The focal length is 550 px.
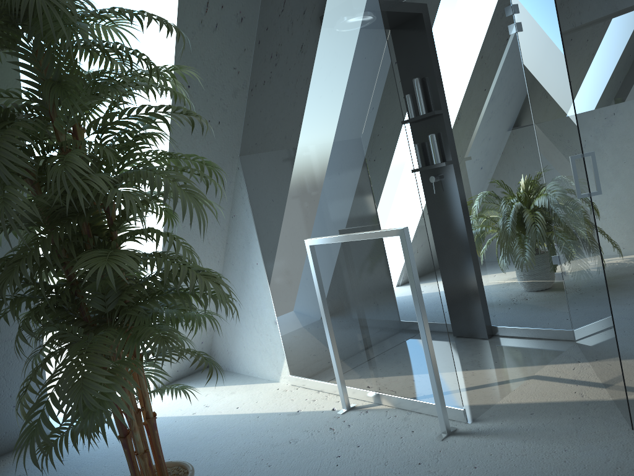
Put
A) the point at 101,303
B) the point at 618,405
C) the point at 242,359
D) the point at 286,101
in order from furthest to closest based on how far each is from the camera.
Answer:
the point at 242,359 > the point at 286,101 > the point at 618,405 > the point at 101,303

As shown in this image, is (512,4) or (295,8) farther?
(512,4)

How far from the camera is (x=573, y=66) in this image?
4.67 meters

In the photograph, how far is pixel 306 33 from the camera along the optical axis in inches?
97.9

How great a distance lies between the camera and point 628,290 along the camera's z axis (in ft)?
11.8

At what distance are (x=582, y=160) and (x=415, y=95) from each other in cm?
154

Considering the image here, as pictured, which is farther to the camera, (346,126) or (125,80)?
(346,126)

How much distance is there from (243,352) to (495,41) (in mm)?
2381

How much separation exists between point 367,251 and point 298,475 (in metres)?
0.98

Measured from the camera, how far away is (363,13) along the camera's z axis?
87.3 inches

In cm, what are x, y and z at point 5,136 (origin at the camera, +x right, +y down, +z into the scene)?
(-79, -26, 140)

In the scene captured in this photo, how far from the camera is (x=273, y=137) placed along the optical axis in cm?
284

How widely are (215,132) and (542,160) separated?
1.70 meters

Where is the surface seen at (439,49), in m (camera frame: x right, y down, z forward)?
(0.70, -1.07, 3.14)

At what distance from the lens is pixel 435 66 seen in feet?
10.3

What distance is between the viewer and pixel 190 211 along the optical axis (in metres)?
1.44

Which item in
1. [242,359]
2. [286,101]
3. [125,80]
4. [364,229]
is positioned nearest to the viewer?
[125,80]

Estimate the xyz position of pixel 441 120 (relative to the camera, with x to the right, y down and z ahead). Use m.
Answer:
(0.72, -0.68, 3.16)

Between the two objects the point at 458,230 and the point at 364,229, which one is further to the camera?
the point at 458,230

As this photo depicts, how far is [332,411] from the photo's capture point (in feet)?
8.89

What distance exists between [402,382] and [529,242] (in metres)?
1.10

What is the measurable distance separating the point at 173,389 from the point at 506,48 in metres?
2.31

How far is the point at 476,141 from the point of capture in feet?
10.2
